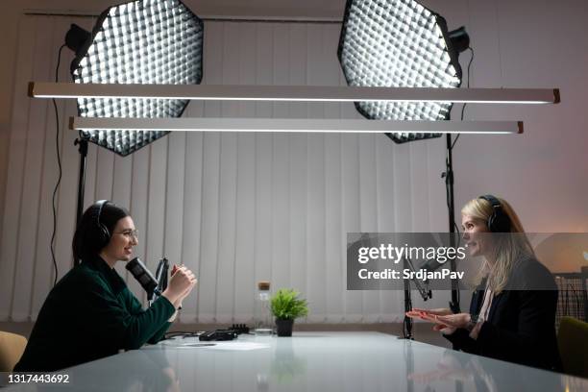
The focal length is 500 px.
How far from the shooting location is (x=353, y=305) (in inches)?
122

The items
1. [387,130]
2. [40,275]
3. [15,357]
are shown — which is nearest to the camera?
[15,357]

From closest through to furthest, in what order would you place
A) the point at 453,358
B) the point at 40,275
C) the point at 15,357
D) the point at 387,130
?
the point at 453,358
the point at 15,357
the point at 387,130
the point at 40,275

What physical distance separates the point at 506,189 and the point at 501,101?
1.72 m

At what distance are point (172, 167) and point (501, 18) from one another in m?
2.52

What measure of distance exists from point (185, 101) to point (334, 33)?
141cm

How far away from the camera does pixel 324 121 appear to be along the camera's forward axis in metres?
2.14

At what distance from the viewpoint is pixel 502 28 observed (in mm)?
3525

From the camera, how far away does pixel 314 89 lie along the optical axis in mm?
1695

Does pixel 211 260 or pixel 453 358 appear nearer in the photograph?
pixel 453 358

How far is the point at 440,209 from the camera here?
10.5ft

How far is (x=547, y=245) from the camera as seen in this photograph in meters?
3.19

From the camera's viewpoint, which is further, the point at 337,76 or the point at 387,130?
the point at 337,76

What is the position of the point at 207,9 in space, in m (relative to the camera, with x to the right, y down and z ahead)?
(-0.61, -1.31, 3.49)

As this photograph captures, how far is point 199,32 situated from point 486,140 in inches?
81.6

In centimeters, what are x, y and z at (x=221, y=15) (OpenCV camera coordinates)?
(-50, -125, 346)

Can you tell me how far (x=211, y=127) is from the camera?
6.95 feet

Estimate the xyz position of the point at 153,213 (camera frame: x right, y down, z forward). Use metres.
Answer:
(-0.90, 0.11, 3.18)

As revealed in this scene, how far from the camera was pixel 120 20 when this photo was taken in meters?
1.86

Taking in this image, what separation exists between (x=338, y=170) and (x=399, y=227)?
1.75ft

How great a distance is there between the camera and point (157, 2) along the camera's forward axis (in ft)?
6.23

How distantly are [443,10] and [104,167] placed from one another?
2577mm

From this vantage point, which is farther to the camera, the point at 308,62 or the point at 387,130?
the point at 308,62
